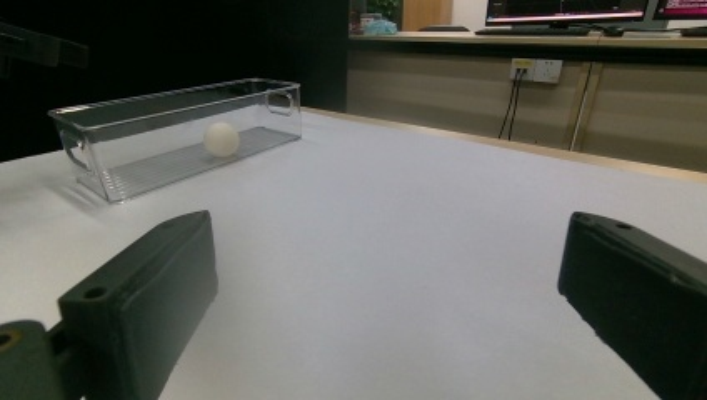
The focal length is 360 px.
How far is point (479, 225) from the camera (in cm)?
28.8
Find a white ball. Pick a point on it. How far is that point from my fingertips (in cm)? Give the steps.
Where the fingertips would meet: pixel (381, 220), depth ≈ 11.2 cm
White ball: pixel (222, 137), depth ≈ 40.3 cm
Forward = object depth − fingertip depth = 40.3 − 11.2 = 29.1 cm
Right of the fingertips ≈ -15.4 cm
Down from the fingertips ≈ -7.6 cm
Total distance = √(forward² + right² + down²) = √(29.1² + (-15.4)² + (-7.6)²) = 33.8 cm
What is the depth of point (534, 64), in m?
1.37
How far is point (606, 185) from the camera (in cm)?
34.3
